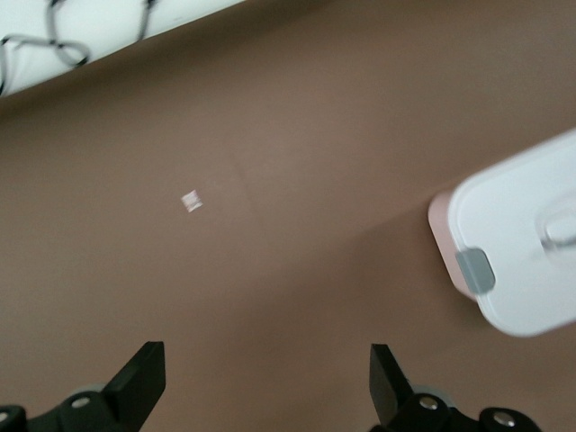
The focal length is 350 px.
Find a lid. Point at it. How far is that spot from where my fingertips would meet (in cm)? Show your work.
Where the fingertips would meet: pixel (268, 351), depth ~ 16.4 cm
Lid: pixel (513, 211), depth ~ 44.6 cm
Forward = object depth - fingertip depth = 44.6 - 16.4 = 28.2 cm
Right of the fingertips ~ 29.7 cm
Down from the fingertips ~ -7.2 cm
Total distance = sqrt(forward**2 + right**2 + down**2) = sqrt(28.2**2 + 29.7**2 + (-7.2)**2) = 41.6 cm
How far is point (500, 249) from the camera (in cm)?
44.7
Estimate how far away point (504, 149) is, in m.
0.556
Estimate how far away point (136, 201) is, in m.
0.547
